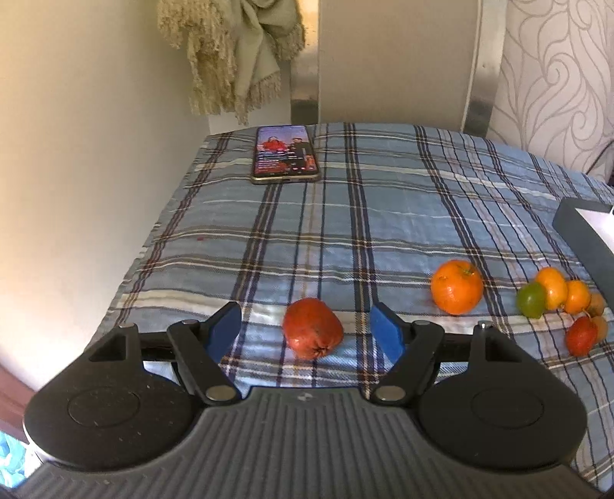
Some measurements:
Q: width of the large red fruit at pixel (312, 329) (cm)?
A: 3.1 cm
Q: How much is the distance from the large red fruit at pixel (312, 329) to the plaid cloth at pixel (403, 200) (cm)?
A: 19.4 cm
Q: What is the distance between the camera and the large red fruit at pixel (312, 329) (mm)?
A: 149 mm
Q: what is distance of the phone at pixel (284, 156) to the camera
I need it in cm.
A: 34.5 cm
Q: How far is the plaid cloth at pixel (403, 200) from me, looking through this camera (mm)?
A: 289 mm
